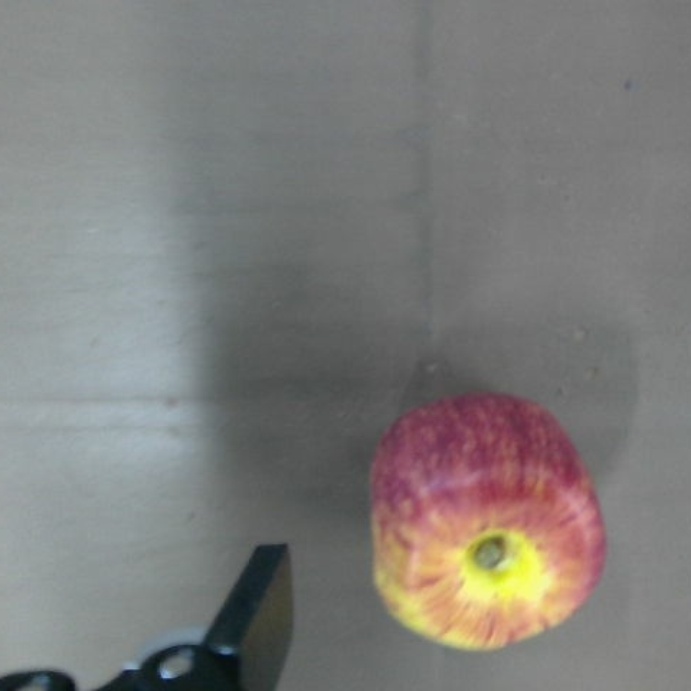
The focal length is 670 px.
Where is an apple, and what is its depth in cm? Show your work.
Pixel: (490, 543)
Edges: (483, 393), (492, 648)
Size in the image = √((492 − 483)² + (648 − 393)²) = 255 px
Real size ≈ 6.9 cm
Distance from the camera = focal length × real size / size in the image = 670 × 6.9 / 255 = 18.1 cm
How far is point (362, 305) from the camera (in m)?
0.217
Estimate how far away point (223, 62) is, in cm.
19.8
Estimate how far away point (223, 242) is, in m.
0.211
